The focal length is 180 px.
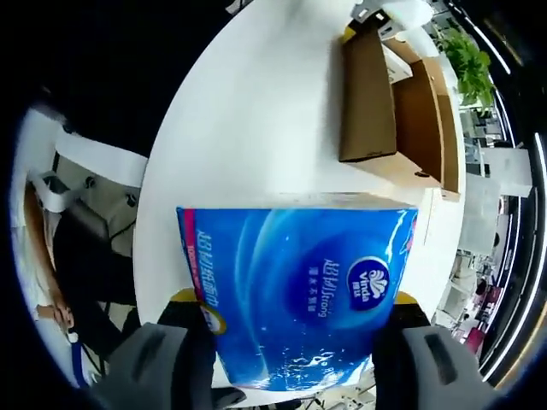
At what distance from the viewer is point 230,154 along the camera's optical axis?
174mm

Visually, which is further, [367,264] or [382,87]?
[382,87]

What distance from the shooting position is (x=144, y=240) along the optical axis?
5.70 inches

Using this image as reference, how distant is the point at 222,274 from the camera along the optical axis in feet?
0.192

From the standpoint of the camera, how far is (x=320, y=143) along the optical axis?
8.41 inches

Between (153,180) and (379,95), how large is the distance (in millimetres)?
264

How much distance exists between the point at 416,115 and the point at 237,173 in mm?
334

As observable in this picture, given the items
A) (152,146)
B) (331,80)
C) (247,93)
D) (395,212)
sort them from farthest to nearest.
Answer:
(331,80)
(247,93)
(152,146)
(395,212)

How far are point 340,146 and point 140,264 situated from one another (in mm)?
286

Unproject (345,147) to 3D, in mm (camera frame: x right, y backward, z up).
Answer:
(81, -216, 81)

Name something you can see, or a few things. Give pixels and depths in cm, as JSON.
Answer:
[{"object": "open brown cardboard shoe box", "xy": [389, 107], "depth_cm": 14.5}, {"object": "round white table", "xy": [256, 128], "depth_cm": 18.1}]

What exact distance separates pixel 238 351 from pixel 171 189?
0.155 m

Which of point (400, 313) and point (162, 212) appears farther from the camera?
point (162, 212)

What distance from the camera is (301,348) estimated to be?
61 mm

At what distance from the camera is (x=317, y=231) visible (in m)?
0.054

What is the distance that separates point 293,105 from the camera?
194 millimetres

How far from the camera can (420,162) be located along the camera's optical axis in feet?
0.789

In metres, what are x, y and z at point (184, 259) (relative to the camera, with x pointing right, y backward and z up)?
(-0.105, -0.164, -0.053)
